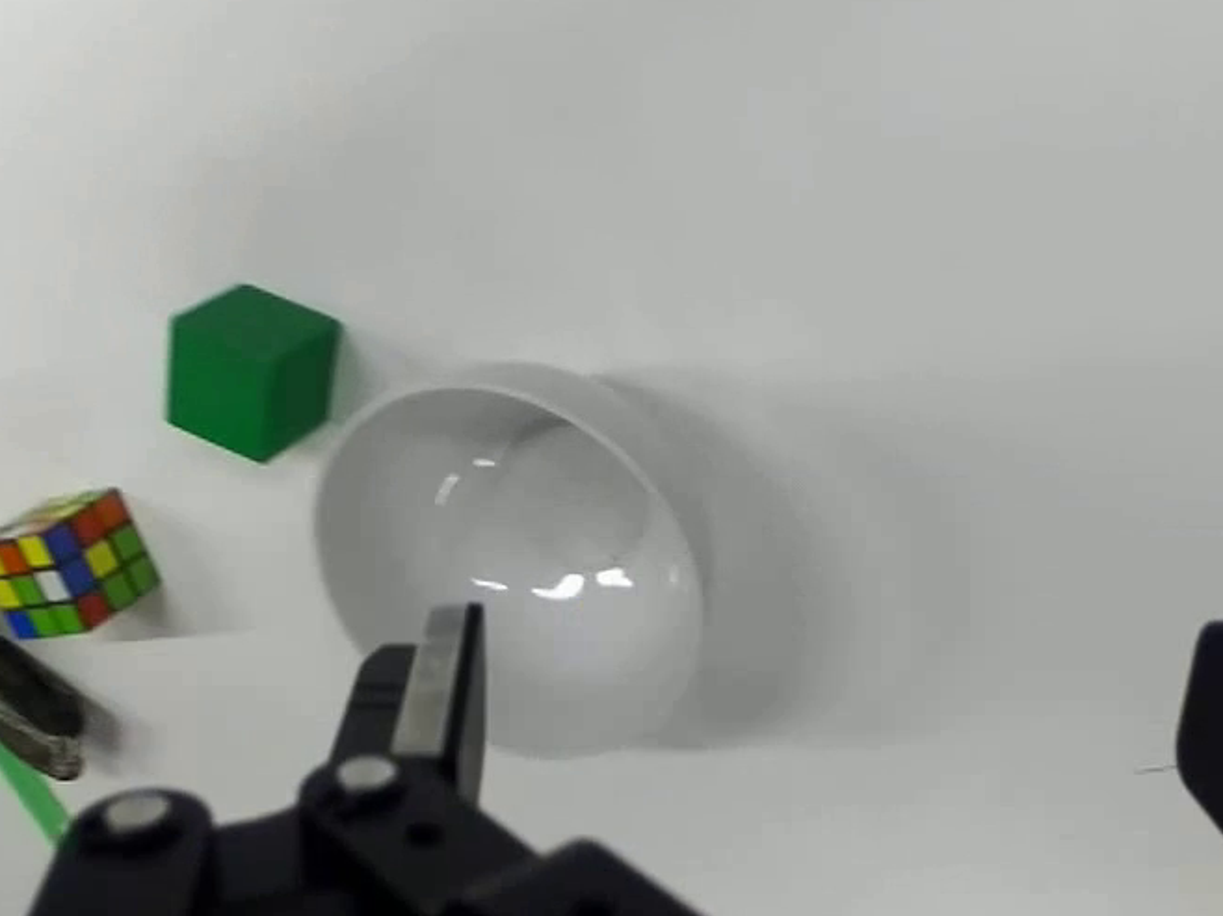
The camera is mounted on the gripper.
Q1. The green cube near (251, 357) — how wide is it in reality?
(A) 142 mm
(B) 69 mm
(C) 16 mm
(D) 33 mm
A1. (B) 69 mm

